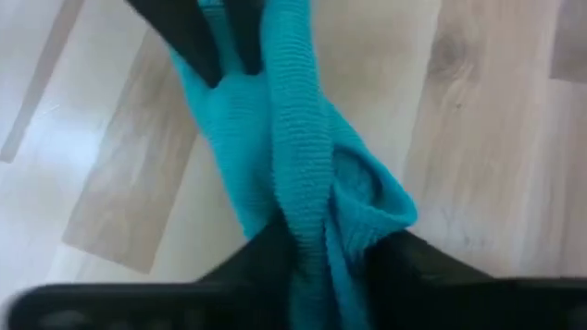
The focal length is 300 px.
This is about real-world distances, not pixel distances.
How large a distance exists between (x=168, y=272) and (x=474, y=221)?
0.108 metres

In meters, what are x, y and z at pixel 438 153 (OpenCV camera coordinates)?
(0.050, -0.004, 0.103)

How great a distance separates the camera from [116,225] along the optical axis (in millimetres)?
117

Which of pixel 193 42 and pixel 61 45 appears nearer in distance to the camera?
pixel 193 42

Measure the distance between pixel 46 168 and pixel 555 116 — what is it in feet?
0.642

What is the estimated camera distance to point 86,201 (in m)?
0.121

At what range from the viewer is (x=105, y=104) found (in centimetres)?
12.9

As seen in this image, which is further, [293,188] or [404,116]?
[404,116]

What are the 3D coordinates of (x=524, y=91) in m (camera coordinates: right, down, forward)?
(0.080, -0.026, 0.103)

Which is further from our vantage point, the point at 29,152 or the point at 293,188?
the point at 29,152

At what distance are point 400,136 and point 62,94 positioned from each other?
0.145 m

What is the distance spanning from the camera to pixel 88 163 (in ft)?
0.408

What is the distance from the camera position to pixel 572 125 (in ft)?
0.321

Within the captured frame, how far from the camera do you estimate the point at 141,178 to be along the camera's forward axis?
4.69 inches

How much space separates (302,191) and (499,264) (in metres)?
0.068

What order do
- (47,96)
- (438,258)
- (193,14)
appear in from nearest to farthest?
(438,258) < (193,14) < (47,96)

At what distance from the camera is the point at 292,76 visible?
0.087 metres

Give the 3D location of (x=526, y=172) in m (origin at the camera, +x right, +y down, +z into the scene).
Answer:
(0.077, 0.002, 0.097)

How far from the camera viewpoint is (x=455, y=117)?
10.4 centimetres

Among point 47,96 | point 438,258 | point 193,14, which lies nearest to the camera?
point 438,258

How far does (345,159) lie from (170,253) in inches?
2.88

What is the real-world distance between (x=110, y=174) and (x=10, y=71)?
7.7 cm

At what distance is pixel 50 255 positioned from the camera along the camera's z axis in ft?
0.391
